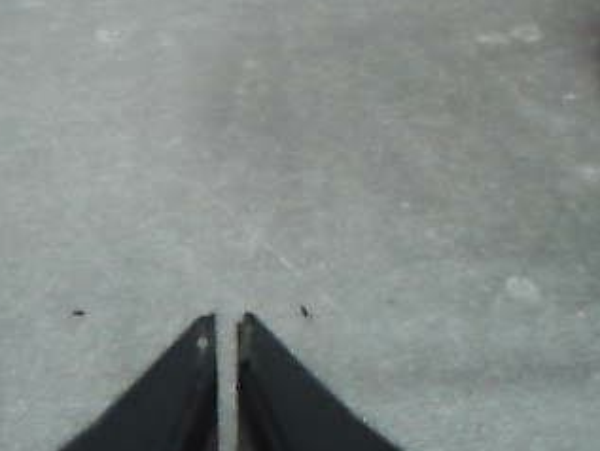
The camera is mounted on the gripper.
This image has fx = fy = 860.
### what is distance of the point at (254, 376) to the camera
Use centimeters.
10.9 cm.

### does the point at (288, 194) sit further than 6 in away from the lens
Yes.

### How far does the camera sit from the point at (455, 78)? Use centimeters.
39.5 cm.

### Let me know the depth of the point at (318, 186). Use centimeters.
33.3 cm.

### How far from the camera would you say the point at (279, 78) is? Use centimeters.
39.3 cm.

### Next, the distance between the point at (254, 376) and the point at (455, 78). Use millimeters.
309 mm.

